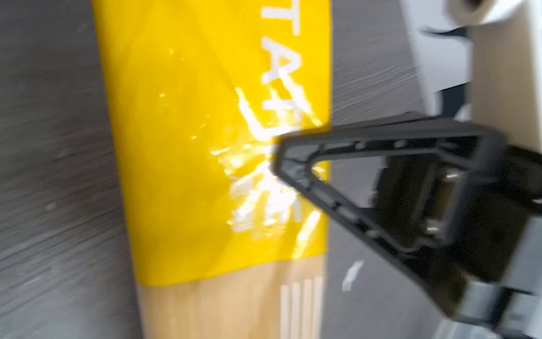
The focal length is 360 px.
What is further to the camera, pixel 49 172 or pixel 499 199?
pixel 49 172

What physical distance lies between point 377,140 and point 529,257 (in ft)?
0.219

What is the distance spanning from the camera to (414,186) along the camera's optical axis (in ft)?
0.495

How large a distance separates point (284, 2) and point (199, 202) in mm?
77

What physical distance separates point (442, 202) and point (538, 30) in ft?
0.233

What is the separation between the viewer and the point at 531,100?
5.44 inches

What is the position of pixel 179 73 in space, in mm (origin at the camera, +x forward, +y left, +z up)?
(128, 31, 31)

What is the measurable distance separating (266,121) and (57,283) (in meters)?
0.115

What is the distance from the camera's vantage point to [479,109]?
166mm

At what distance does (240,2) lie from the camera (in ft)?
0.429

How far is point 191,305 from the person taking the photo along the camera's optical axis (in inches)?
5.74

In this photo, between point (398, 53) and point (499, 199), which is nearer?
point (499, 199)

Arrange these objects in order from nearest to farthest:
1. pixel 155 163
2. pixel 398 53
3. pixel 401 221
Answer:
pixel 155 163 < pixel 401 221 < pixel 398 53

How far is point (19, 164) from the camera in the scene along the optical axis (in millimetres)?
160

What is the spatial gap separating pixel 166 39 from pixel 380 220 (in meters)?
0.108

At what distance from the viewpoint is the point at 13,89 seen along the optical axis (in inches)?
6.40

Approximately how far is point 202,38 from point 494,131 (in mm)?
114

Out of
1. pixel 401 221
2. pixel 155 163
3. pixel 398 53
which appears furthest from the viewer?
pixel 398 53

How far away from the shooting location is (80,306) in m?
0.168

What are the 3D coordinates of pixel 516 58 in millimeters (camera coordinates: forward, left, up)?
(141, -101, 42)

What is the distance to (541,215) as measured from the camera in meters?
0.119

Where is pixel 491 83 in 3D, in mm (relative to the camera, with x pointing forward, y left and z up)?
(156, -100, 36)

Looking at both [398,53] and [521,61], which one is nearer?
[521,61]
